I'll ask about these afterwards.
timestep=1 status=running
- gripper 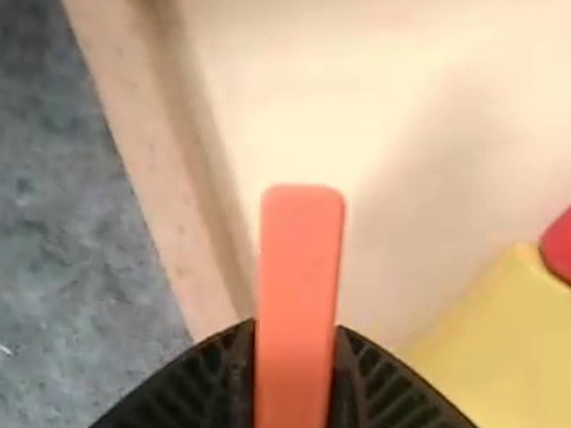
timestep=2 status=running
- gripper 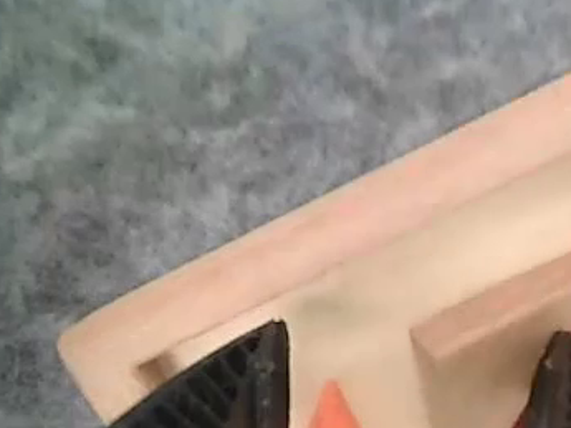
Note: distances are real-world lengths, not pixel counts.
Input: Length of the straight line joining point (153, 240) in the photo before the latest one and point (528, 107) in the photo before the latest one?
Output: 6.9 centimeters
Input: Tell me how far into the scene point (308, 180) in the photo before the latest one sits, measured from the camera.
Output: 12.7 centimeters
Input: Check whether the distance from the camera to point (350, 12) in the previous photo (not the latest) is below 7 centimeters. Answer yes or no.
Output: No
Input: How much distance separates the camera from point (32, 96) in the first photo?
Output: 12.5 centimeters
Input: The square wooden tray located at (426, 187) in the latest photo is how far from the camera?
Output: 12.2 centimeters
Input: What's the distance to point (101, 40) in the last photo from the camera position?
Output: 12.1 centimeters
